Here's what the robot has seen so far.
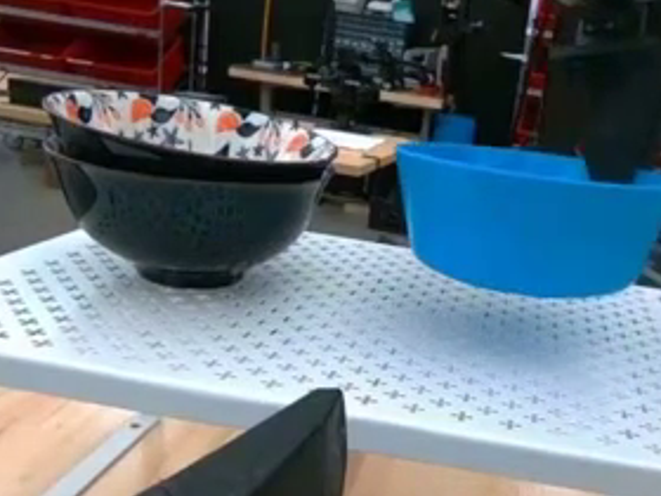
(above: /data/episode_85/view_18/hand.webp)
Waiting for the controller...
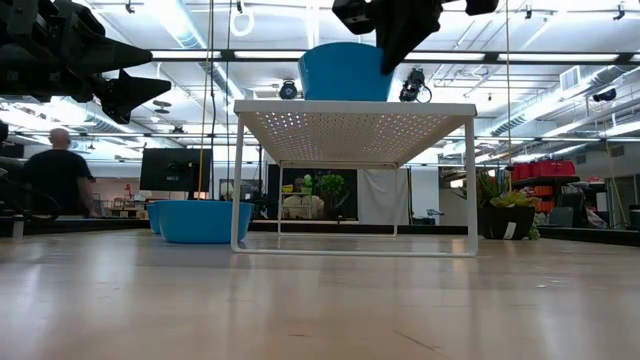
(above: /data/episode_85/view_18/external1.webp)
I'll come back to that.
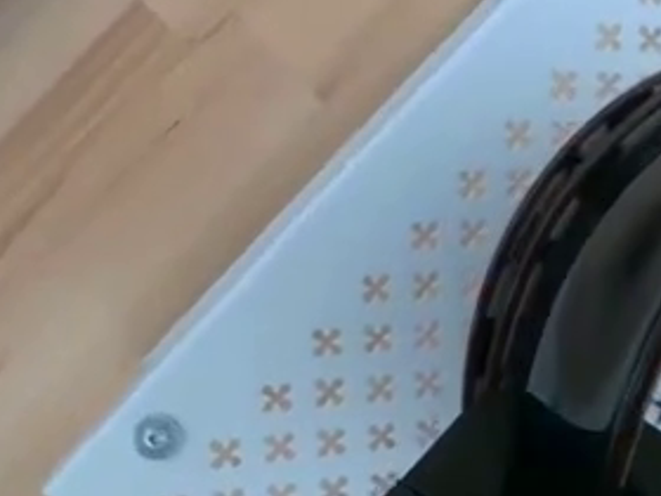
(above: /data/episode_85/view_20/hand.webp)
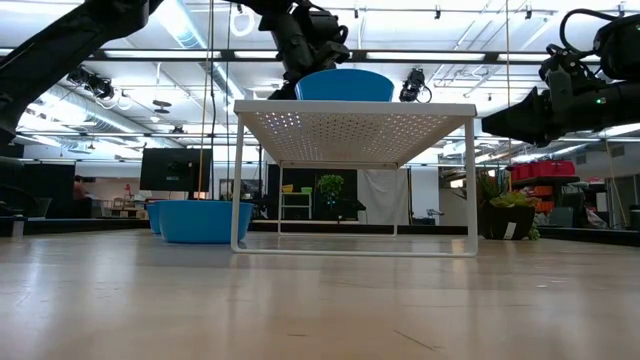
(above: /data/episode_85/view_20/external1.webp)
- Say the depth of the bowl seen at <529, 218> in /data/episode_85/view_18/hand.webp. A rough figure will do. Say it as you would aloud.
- Twenty-seven centimetres
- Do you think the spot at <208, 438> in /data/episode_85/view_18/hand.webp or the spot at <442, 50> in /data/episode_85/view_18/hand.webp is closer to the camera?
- The spot at <208, 438> in /data/episode_85/view_18/hand.webp
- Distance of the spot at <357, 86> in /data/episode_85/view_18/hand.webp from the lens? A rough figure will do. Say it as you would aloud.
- Three hundred twenty-five centimetres
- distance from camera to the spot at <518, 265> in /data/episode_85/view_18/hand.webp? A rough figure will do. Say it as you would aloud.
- Twenty-eight centimetres
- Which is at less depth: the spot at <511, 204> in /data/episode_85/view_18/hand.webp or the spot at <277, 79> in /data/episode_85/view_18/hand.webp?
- The spot at <511, 204> in /data/episode_85/view_18/hand.webp
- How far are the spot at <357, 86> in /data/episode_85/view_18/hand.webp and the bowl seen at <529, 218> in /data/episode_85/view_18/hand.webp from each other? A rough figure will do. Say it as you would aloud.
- Three hundred five centimetres
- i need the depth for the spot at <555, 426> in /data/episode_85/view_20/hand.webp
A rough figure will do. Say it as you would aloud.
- Nine centimetres
